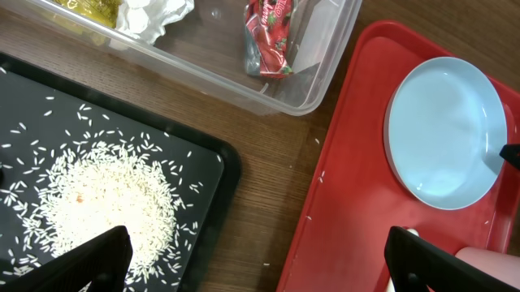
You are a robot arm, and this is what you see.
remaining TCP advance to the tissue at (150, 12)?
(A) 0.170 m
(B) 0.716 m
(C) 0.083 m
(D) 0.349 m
A

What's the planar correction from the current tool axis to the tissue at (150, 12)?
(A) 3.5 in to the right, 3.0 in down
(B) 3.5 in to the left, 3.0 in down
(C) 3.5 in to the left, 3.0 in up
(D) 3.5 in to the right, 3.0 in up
C

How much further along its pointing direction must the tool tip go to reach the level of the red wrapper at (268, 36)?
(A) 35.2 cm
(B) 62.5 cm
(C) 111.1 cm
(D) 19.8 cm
D

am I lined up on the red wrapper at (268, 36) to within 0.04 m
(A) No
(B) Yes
A

